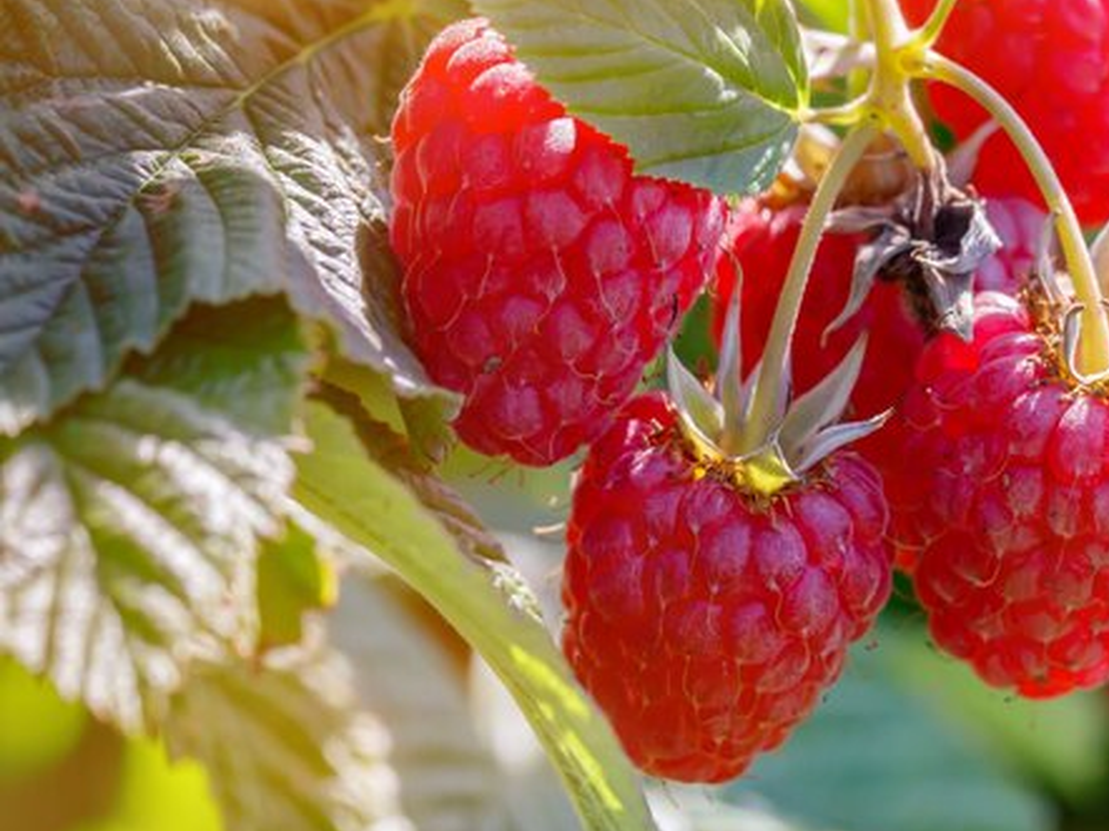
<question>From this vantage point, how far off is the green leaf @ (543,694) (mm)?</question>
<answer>Looking through the camera, the green leaf @ (543,694) is about 205 mm away.</answer>
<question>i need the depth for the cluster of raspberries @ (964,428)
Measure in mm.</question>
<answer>The cluster of raspberries @ (964,428) lies at roughly 227 mm from the camera.</answer>
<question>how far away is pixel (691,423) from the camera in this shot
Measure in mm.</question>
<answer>Pixel (691,423) has a depth from the camera of 225 mm.</answer>
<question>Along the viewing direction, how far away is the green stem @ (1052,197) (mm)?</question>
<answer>Along the camera's viewing axis, the green stem @ (1052,197) is 223 mm out.</answer>
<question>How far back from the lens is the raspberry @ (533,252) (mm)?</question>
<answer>In this image, the depth of the raspberry @ (533,252) is roughly 212 mm.</answer>
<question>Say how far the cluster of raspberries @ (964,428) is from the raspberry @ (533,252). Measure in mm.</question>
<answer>In the real scene, the cluster of raspberries @ (964,428) and the raspberry @ (533,252) are separated by 30 mm, point to point.</answer>
